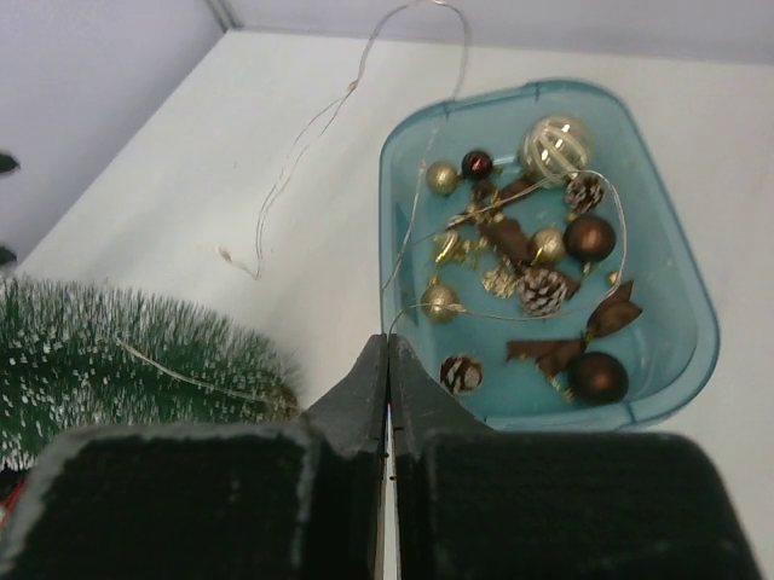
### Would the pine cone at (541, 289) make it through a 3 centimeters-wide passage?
No.

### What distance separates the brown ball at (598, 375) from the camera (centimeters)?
Approximately 37.9 centimeters.

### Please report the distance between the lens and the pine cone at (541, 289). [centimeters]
Approximately 42.9 centimeters.

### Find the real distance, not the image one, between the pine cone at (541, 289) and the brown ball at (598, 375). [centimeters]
Approximately 9.1 centimeters.

